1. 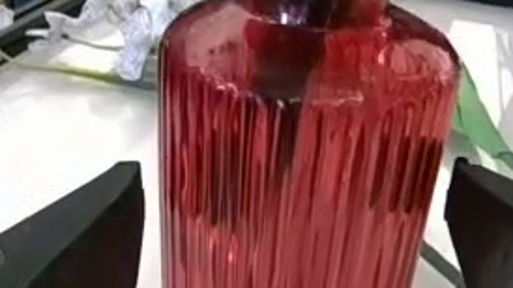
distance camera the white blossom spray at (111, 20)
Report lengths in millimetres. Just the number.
343
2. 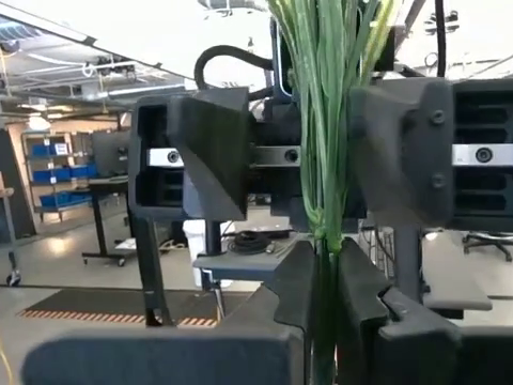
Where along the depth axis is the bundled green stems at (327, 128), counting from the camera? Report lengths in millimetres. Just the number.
97
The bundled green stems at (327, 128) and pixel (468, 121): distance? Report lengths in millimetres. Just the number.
77
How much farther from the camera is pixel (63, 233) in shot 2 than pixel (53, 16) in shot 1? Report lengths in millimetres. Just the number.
4962
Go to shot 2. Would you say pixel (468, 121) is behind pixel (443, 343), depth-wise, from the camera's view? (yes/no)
yes
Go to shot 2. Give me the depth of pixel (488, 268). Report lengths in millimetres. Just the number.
2919
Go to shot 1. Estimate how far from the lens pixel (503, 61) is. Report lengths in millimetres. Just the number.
383
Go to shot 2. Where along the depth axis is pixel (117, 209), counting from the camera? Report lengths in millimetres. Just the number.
4956
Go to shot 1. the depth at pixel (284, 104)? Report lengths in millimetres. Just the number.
84
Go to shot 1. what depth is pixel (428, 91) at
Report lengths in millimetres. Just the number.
89
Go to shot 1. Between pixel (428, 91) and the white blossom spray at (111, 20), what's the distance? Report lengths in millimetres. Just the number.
284
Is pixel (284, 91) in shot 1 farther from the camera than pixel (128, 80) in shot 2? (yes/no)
no
